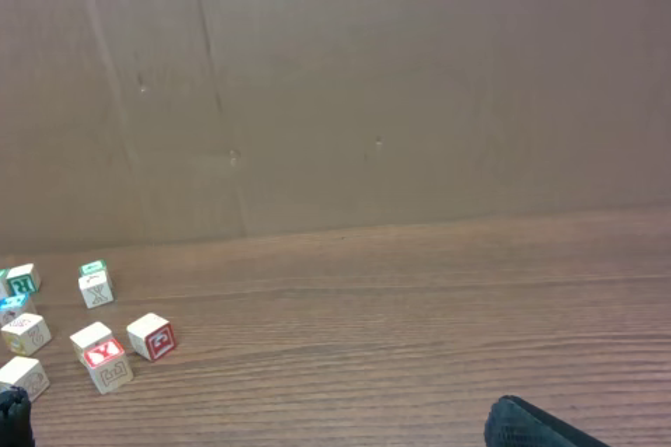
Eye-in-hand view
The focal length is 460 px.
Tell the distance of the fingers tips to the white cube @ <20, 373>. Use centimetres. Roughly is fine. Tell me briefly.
Approximately 37 centimeters.
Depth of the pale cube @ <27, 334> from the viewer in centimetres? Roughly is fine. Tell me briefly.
Somewhere near 46 centimeters.
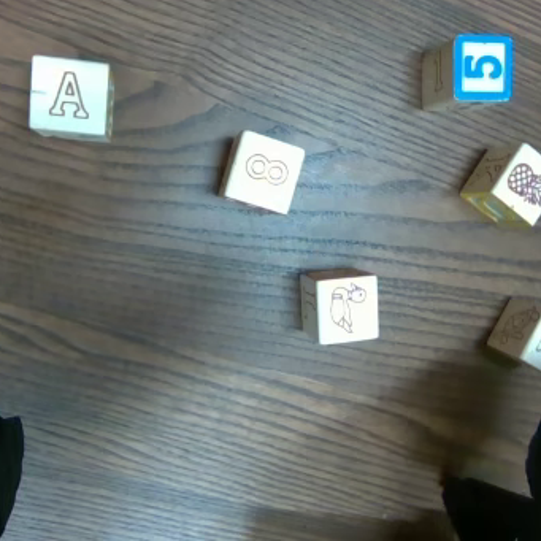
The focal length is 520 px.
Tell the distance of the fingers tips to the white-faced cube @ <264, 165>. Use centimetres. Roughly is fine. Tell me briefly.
Approximately 15 centimeters.
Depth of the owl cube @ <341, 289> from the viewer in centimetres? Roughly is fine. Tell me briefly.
Somewhere near 24 centimeters.
